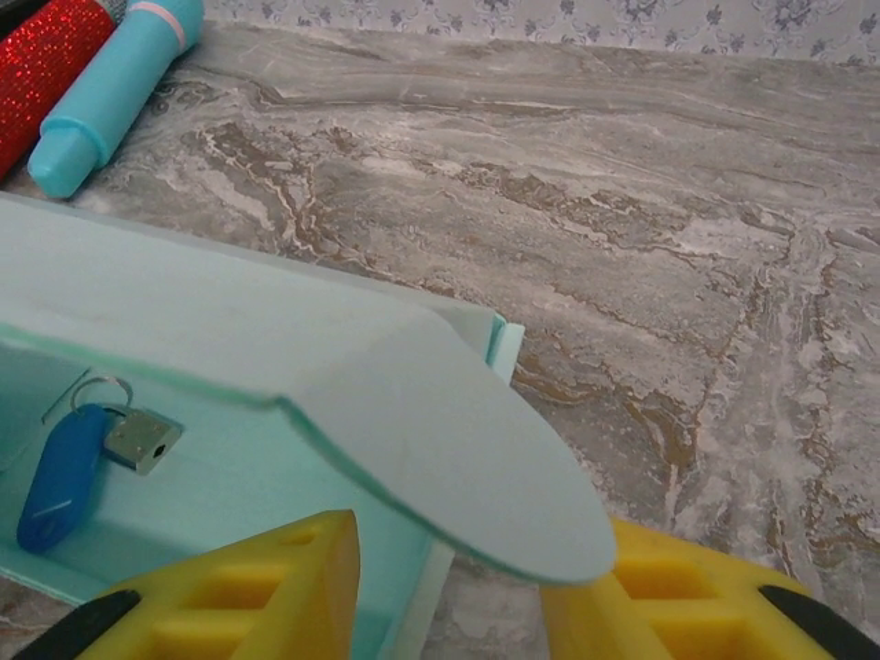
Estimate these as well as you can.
> If this photo were converted to a disparity image with closer points shown lighter, which would be darker, the turquoise marker seen at (84, 129) or the blue key fob seen at (57, 505)?
(A) the blue key fob (B) the turquoise marker
(B)
> Someone ordered these by distance from the lens, farthest first: the turquoise marker seen at (84, 129), then the blue key fob seen at (57, 505). Is that correct or wrong?
(A) wrong (B) correct
(B)
> Tapping the turquoise marker seen at (84, 129) on its right edge sends it which way, away from the centre or toward the centre of the image?
(A) toward the centre (B) away from the centre
(B)
